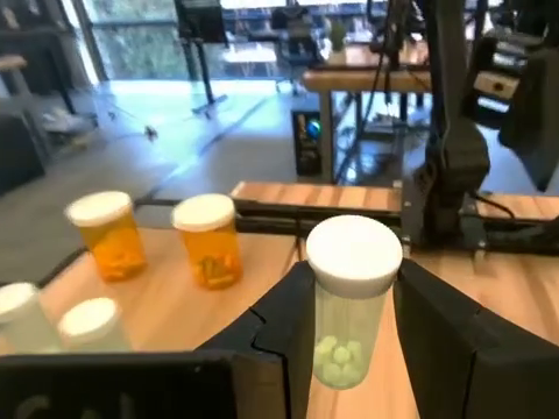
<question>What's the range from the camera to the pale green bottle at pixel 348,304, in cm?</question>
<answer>10 cm.</answer>
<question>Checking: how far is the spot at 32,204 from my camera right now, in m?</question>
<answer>2.63 m.</answer>
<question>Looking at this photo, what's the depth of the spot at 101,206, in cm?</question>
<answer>32 cm.</answer>
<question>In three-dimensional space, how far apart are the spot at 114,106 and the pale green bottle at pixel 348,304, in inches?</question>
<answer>190 in.</answer>
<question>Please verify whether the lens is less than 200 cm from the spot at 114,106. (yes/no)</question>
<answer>No.</answer>
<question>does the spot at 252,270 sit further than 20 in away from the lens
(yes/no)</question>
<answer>No.</answer>
